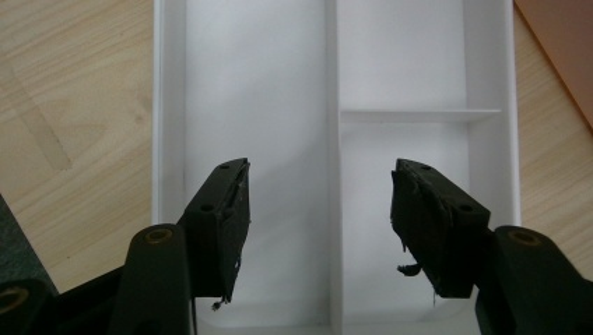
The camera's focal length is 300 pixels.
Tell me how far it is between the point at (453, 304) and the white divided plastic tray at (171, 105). About 7.0 in, straight-line.
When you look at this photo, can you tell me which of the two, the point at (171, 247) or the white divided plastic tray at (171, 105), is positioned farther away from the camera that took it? The more distant is the white divided plastic tray at (171, 105).
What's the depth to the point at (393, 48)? About 6.3 in from the camera.
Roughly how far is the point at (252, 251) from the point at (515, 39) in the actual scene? That's roughly 7.1 in.
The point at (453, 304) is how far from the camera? Close to 6.2 in.
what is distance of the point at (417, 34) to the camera About 6.3 in.
